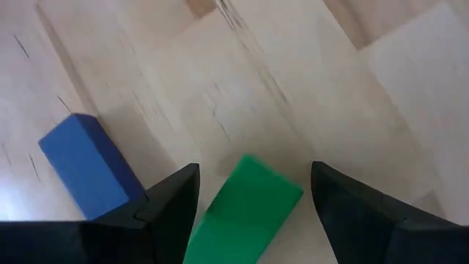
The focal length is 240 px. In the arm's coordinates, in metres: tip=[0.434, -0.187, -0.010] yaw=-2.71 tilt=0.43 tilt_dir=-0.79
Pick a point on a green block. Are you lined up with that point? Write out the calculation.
Green block: pixel (243, 211)
Where the gripper would land: (258, 175)
Error right in the image ≈ -0.005 m
Error up in the image ≈ -0.012 m
Image right, in the arm's axes = (cos(yaw), sin(yaw)) = (cos(-2.71), sin(-2.71)) = (-0.908, -0.418)
Image up, in the arm's axes = (-sin(yaw), cos(yaw)) = (0.418, -0.908)
Move = error right × image right + error up × image up = -0.005 × (-0.908, -0.418) + (-0.012) × (0.418, -0.908) = (0.000, 0.013) m
Goal = tip + move = (0.434, -0.187) + (0.000, 0.013) = (0.434, -0.174) m
Distance to move = √(0.000² + 0.013²) = 0.013 m
Lined up (within 0.02 m)? 0.013 < 0.02, so yes
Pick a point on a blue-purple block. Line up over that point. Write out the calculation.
Blue-purple block: pixel (86, 174)
Where the gripper would land: (258, 175)
Error right in the image ≈ -0.076 m
Error up in the image ≈ 0.001 m
Image right, in the arm's axes = (cos(yaw), sin(yaw)) = (cos(-2.71), sin(-2.71)) = (-0.908, -0.418)
Image up, in the arm's axes = (-sin(yaw), cos(yaw)) = (0.418, -0.908)
Move = error right × image right + error up × image up = -0.076 × (-0.908, -0.418) + 0.001 × (0.418, -0.908) = (0.069, 0.031) m
Goal = tip + move = (0.434, -0.187) + (0.069, 0.031) = (0.503, -0.156) m
Distance to move = √(0.069² + 0.031²) = 0.076 m
Lined up before the move (within 0.02 m)? 0.076 ≥ 0.02, so no
